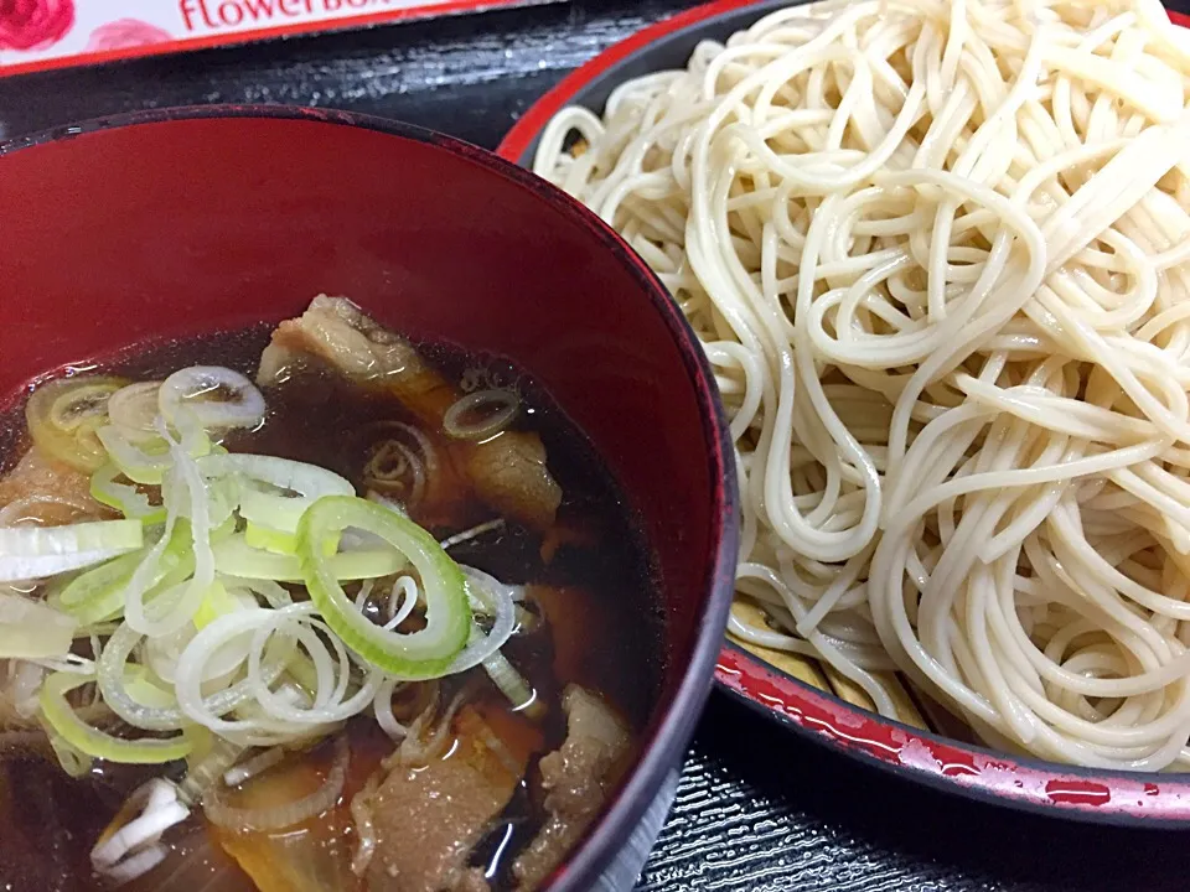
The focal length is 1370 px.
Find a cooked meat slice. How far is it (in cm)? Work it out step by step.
Location: (423, 397)
Opposite edges: (289, 320), (557, 503)
Apparent size = sqrt((557 - 289)^2 + (503 - 320)^2) = 325 px
Actual size: about 5.1 cm
Distance from the camera = focal length * actual size / apparent size = 1370 * 5.1 / 325 = 21.5 cm
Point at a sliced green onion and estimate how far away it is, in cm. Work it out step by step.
Location: (293, 569)
Opposite edges: (216, 559), (404, 564)
Apparent size = sqrt((404 - 216)^2 + (564 - 559)^2) = 188 px
Actual size: about 2.5 cm
Distance from the camera = focal length * actual size / apparent size = 1370 * 2.5 / 188 = 18.2 cm
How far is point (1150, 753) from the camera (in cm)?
22.2
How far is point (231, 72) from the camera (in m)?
0.33
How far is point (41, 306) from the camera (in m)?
0.21
